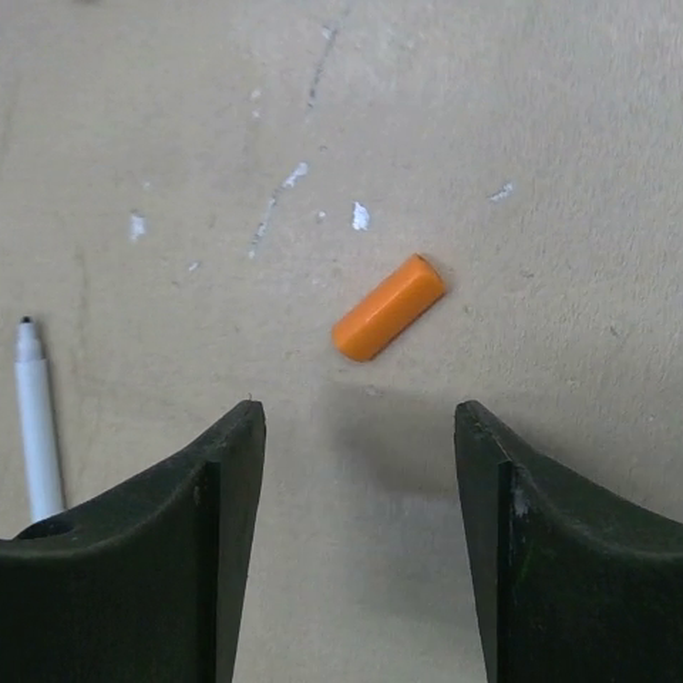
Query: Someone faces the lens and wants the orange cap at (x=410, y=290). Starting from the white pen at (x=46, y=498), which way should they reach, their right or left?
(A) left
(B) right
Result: A
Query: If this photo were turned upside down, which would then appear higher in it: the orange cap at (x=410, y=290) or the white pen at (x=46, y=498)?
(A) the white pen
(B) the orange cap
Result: A
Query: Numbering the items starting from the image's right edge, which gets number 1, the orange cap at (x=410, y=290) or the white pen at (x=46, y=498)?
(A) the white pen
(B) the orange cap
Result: B
